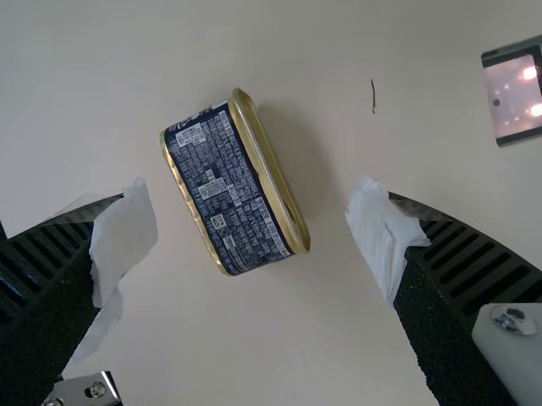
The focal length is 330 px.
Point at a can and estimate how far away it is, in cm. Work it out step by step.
Pixel: (218, 156)
Endpoints: (201, 111), (266, 263)
Size in pixels = sqrt((266 - 201)**2 + (263 - 111)**2) = 165 px
Actual size ~ 8.8 cm
Depth = focal length * actual size / size in pixels = 330 * 8.8 / 165 = 17.6 cm
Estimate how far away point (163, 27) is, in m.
0.216
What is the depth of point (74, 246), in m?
0.082
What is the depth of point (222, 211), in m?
0.178
